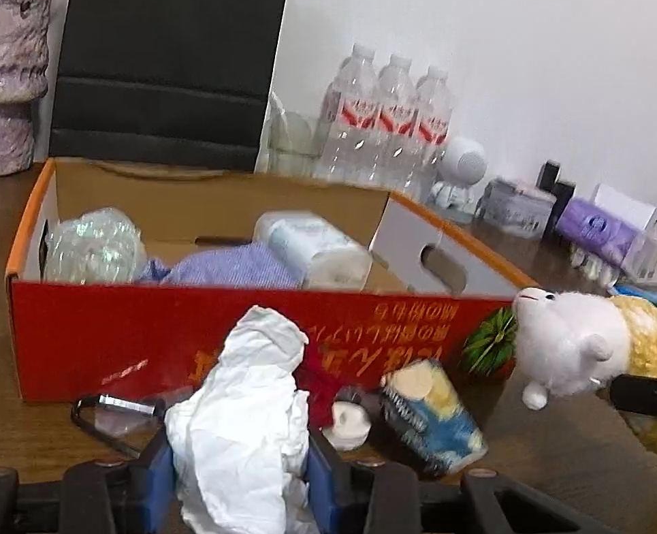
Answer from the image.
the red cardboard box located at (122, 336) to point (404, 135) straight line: 0.60 m
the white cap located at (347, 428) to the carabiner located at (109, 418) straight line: 0.12 m
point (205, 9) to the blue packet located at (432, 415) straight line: 0.50 m
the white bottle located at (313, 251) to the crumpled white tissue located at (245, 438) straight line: 0.27 m
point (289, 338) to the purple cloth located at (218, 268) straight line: 0.22 m
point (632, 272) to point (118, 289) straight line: 0.78 m
